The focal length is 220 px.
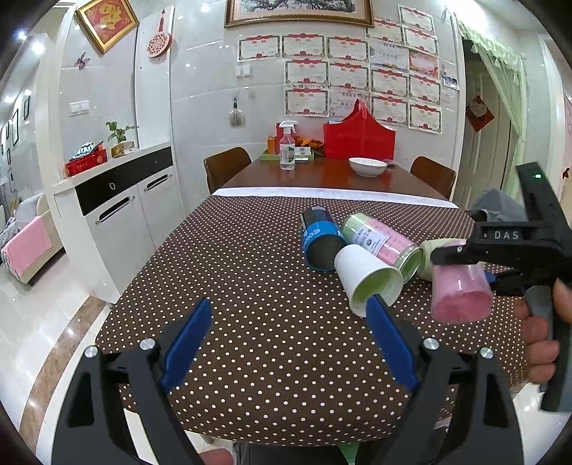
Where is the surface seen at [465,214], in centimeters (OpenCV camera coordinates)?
(57.5, -8.1, 53.7)

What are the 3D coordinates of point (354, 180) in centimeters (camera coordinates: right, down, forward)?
(25.2, -22.1, 78.7)

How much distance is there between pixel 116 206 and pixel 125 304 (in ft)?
3.20

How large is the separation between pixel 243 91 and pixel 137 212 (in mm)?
1015

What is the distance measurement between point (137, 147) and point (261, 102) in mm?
1060

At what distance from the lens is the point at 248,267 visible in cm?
35.3

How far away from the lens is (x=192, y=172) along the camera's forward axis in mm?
1490

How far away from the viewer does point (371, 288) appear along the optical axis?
0.27 m

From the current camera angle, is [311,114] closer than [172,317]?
No

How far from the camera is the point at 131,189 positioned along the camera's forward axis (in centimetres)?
102.4

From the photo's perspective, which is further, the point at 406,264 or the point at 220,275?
the point at 220,275

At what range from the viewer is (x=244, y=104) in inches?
48.20

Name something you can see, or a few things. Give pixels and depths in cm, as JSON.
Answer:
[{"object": "spray bottle", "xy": [286, 150], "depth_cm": 88.6}, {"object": "red bag", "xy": [359, 138], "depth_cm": 109.8}, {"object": "blue cup", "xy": [321, 240], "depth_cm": 31.5}, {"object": "white bowl", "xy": [367, 166], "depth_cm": 80.8}, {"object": "dotted tablecloth", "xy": [250, 322], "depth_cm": 25.7}, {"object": "wooden table", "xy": [321, 175], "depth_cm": 83.8}]

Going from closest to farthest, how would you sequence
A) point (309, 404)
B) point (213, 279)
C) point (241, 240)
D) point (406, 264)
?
1. point (309, 404)
2. point (406, 264)
3. point (213, 279)
4. point (241, 240)

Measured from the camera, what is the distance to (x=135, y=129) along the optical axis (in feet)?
4.17

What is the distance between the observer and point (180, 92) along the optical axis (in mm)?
1175

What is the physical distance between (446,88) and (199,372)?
6.185 ft

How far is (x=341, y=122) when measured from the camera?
3.525 ft
